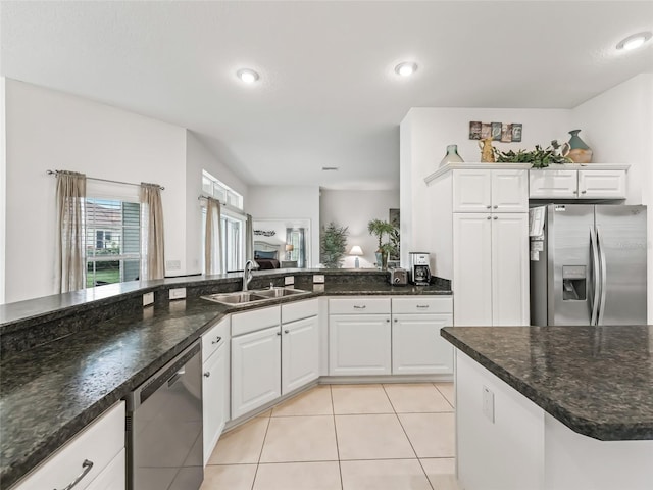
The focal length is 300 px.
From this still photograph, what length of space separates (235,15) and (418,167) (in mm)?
2134

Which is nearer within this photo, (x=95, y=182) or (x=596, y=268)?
(x=596, y=268)

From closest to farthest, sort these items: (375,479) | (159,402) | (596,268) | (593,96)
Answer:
1. (159,402)
2. (375,479)
3. (596,268)
4. (593,96)

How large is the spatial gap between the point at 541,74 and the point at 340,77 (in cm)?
170

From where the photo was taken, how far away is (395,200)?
7496 mm

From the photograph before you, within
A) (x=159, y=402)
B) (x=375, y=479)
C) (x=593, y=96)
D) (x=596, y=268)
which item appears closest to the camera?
(x=159, y=402)

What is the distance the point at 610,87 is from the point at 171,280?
424 centimetres

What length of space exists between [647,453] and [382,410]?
170 cm

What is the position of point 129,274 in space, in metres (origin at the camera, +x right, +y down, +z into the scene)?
(-2.32, 0.34, 3.49)

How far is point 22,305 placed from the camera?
1.39 metres

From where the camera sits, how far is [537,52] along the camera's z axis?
2219 mm

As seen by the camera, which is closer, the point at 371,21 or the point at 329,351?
the point at 371,21

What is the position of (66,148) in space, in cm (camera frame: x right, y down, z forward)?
(-255, -95, 292)

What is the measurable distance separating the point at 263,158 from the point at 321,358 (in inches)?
135

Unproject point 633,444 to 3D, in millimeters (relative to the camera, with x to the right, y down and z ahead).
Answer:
(870, 566, 844)

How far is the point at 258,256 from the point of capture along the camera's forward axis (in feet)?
23.7

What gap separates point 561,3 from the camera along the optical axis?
1.76 m

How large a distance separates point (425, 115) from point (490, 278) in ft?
5.82

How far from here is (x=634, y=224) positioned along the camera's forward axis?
2.46m

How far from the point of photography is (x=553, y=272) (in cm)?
246

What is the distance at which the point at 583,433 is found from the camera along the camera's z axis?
66 centimetres

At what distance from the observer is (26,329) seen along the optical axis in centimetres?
117
